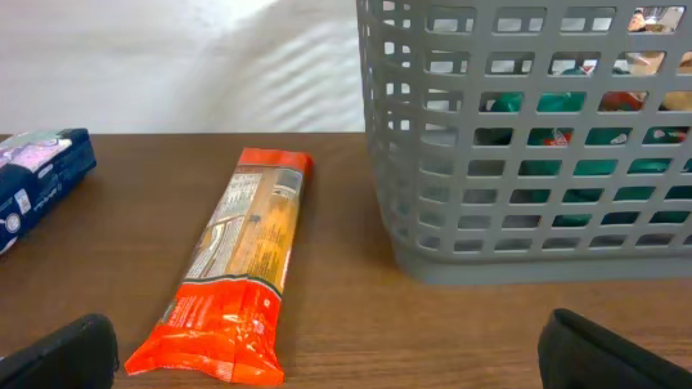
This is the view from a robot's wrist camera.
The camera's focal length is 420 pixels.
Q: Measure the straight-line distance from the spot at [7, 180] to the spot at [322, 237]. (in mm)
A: Approx. 294mm
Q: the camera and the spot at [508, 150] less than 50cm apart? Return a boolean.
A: True
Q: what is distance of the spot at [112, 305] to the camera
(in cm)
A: Approx. 32.5cm
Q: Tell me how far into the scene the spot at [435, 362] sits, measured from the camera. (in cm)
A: Approx. 28.7cm
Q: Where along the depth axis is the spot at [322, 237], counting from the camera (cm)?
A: Approx. 40.6cm
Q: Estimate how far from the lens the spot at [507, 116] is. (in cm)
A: Approx. 23.8cm
